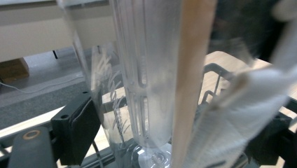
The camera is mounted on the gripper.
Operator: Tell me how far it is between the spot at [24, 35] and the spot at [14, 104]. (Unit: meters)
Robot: 0.6 m
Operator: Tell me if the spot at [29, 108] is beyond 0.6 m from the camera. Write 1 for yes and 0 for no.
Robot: 1
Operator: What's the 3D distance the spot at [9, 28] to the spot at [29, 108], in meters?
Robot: 0.6 m
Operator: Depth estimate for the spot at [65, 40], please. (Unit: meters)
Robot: 1.3 m
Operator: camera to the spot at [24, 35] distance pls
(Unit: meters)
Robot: 1.2 m
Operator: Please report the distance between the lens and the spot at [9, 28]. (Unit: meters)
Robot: 1.1 m
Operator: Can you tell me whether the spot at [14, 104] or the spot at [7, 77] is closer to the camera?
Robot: the spot at [14, 104]
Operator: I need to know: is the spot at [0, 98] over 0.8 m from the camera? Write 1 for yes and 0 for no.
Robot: 1
